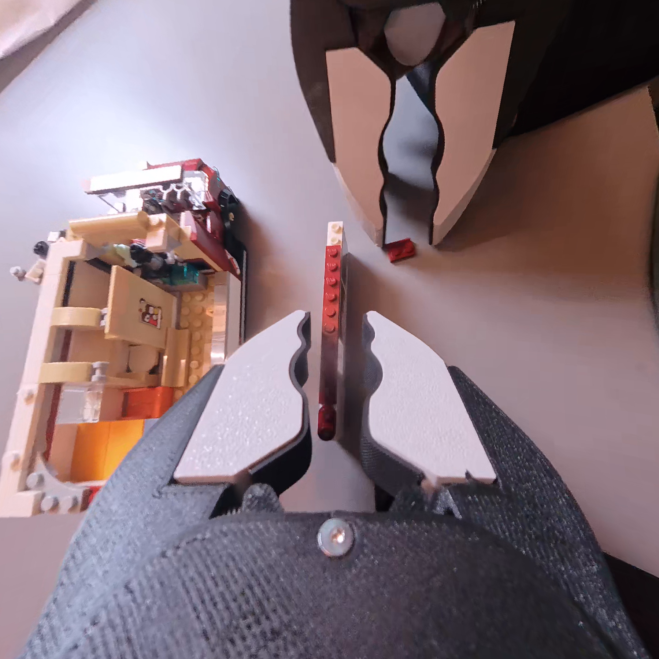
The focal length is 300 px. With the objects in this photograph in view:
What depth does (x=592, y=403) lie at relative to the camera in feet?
0.48

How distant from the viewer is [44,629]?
4.3cm

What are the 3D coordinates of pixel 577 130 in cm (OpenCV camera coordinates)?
(16.0, -12.7, 18.7)

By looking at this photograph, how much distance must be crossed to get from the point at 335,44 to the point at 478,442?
0.15m

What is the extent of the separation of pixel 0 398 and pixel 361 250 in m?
0.26

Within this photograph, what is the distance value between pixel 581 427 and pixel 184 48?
406 mm

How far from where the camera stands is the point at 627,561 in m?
0.13

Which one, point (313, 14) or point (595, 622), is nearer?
point (595, 622)

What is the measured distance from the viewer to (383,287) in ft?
0.60

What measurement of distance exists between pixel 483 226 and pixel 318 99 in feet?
0.39

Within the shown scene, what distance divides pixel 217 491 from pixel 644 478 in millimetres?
193

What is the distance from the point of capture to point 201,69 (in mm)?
256

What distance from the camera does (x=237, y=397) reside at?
0.271 feet

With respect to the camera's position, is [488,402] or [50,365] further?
[50,365]

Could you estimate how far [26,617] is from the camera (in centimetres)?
16.3

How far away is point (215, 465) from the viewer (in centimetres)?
6.5

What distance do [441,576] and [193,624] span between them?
3.6 cm

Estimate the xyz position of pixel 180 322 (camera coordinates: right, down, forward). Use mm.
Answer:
(-87, -4, 175)

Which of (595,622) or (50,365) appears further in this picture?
(50,365)

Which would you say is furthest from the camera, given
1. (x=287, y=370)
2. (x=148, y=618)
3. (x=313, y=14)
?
(x=313, y=14)

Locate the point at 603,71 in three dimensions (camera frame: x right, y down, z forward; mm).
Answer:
(167, -156, 178)

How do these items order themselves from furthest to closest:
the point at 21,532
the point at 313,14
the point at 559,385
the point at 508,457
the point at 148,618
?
the point at 21,532, the point at 559,385, the point at 313,14, the point at 508,457, the point at 148,618

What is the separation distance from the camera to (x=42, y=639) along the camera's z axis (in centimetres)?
4.2
